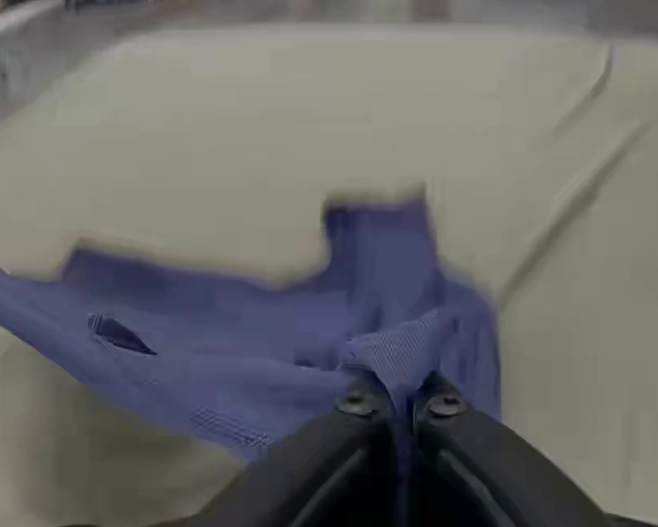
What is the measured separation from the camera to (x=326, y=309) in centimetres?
46.7

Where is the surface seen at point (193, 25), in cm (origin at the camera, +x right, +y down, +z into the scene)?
(-125.1, -200.7, 355.3)

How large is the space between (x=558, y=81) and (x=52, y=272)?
1.00 metres

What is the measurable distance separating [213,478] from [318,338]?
0.535ft

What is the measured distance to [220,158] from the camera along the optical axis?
2.549ft

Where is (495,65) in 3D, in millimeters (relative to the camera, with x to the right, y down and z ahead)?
(378, -448, 928)

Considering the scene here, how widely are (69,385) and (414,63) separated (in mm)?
937

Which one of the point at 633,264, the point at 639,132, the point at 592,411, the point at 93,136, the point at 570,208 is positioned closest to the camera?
the point at 592,411

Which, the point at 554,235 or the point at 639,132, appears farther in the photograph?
the point at 639,132

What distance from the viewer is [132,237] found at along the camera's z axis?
647 mm

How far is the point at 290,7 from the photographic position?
140.70 inches

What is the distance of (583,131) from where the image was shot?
678mm

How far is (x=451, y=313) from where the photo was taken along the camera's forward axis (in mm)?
430

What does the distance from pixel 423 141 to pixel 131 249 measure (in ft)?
1.60

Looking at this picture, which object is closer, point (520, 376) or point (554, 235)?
point (520, 376)

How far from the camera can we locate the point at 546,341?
424mm

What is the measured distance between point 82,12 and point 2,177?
629.0 centimetres

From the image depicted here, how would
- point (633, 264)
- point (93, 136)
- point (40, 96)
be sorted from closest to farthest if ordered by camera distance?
1. point (633, 264)
2. point (93, 136)
3. point (40, 96)

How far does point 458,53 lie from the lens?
1.01m

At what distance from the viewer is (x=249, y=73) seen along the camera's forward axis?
1065mm

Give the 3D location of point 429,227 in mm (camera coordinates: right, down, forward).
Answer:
(124, -43, 557)

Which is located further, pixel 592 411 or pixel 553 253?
pixel 553 253

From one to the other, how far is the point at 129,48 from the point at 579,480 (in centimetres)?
176.3
